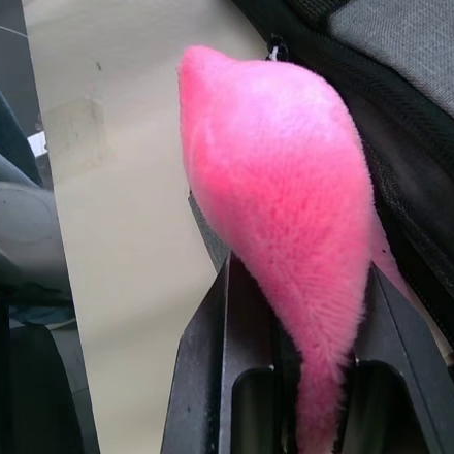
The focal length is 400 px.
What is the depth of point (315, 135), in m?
0.063
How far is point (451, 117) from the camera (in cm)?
9.0
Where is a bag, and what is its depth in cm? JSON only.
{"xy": [450, 57], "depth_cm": 9.4}
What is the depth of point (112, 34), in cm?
19.2
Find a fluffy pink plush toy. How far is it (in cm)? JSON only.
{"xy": [278, 172], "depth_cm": 6.0}
